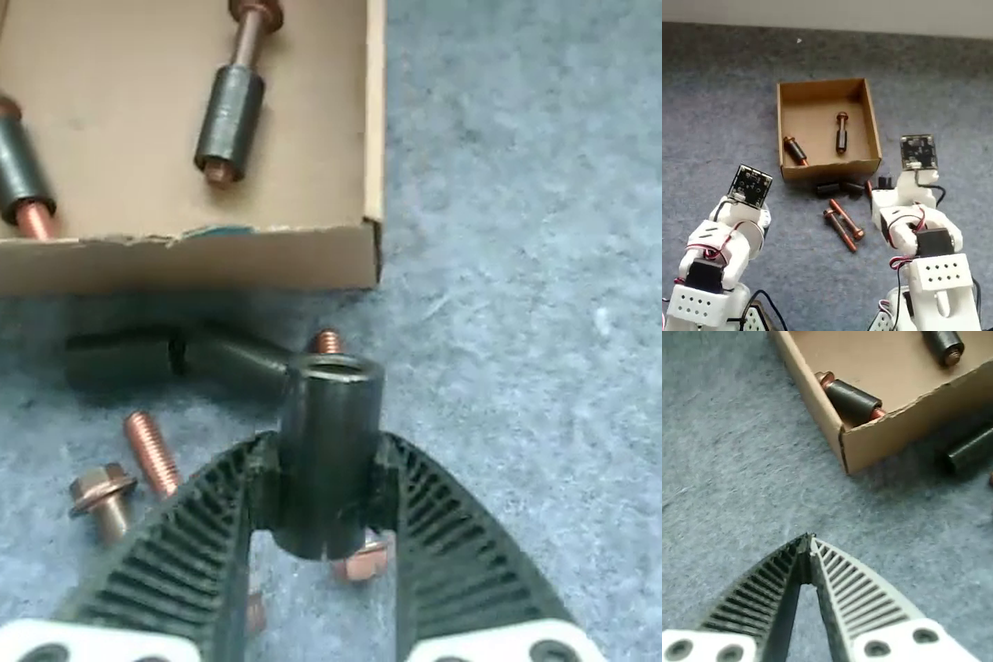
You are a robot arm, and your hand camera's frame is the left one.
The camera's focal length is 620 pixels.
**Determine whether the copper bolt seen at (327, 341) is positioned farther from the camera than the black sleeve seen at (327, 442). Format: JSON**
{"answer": true}

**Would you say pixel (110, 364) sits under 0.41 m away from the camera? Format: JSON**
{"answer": true}

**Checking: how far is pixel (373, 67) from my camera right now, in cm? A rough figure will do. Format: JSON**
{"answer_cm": 17}

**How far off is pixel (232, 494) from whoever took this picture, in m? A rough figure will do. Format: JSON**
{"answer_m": 0.10}

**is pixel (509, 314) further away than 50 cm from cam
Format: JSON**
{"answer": false}

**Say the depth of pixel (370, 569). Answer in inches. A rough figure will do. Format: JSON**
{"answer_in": 7}

